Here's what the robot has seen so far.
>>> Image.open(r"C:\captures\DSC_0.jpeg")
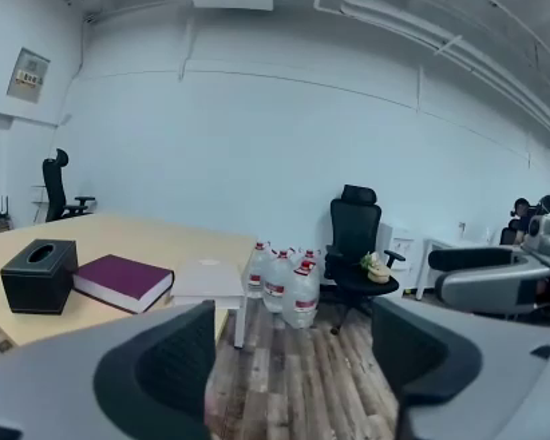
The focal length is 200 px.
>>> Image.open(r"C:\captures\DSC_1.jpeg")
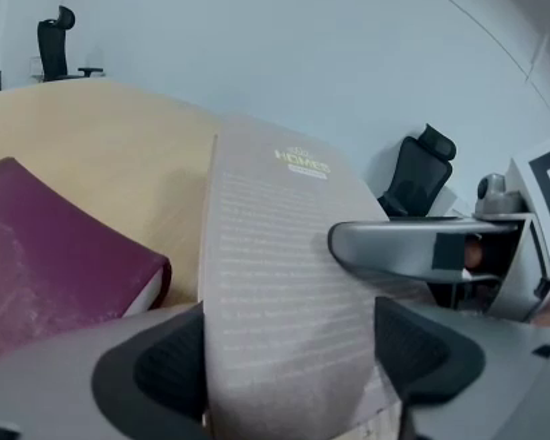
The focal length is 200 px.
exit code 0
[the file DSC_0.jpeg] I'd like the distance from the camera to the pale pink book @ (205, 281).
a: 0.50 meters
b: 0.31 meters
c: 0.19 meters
a: 0.50 meters
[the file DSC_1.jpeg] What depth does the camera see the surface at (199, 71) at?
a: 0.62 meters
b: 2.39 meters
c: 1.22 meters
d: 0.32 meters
c: 1.22 meters
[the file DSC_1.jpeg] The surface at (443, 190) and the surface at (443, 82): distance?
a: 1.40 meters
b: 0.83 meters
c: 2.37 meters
b: 0.83 meters
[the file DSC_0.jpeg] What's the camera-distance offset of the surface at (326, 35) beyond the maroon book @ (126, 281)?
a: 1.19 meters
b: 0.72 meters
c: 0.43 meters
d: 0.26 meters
a: 1.19 meters
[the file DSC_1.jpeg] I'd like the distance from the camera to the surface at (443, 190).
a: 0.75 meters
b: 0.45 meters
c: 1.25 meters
c: 1.25 meters
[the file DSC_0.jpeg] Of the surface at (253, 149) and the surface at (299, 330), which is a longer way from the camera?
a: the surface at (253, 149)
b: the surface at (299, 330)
a: the surface at (253, 149)
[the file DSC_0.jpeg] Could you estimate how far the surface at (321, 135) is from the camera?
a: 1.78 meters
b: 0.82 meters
a: 1.78 meters
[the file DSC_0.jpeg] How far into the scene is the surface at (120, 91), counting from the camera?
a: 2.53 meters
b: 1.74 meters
b: 1.74 meters
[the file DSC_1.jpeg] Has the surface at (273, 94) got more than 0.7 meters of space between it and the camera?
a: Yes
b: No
a: Yes
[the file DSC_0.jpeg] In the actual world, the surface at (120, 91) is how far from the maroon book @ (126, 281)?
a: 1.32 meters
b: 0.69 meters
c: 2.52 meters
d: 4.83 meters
c: 2.52 meters
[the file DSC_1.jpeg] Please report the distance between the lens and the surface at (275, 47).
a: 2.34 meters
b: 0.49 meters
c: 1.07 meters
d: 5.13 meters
c: 1.07 meters
